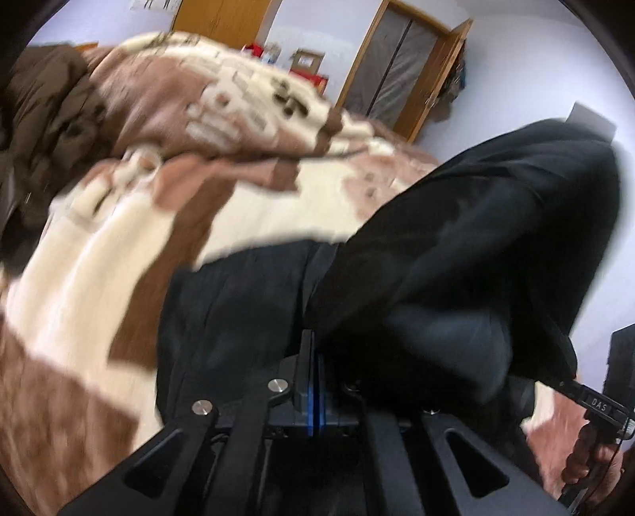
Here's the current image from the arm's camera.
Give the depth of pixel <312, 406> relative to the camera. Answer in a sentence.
I'd estimate 0.07 metres.
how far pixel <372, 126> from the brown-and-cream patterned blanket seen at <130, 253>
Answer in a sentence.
That's roughly 0.90 metres.
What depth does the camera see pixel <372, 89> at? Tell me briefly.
About 2.18 metres from the camera.
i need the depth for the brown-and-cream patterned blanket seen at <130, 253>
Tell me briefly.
About 0.24 metres.
